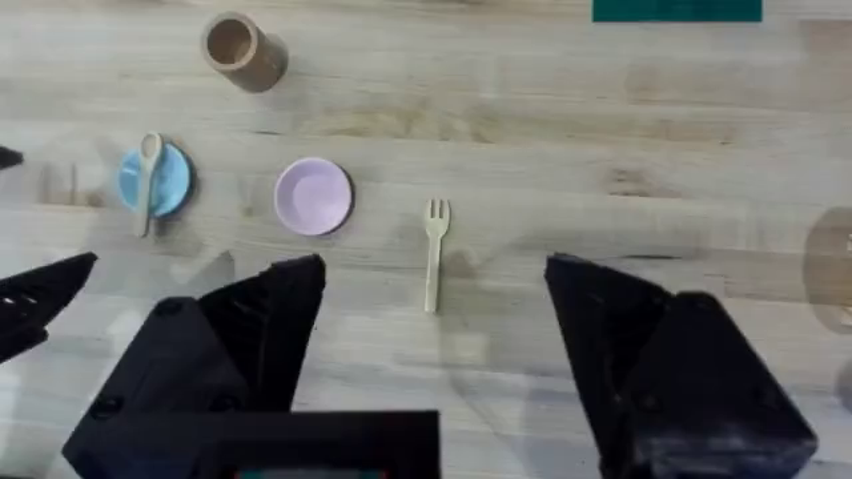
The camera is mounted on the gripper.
Looking at the pink plate, how wide is it in mm?
80 millimeters
Checking: how far is the pink plate from my camera right now in mm?
497 millimeters
Give the 3D distance separating the fork at pixel x=435, y=218 and the pink plate at pixel x=312, y=186. I need it in mm.
131 millimeters
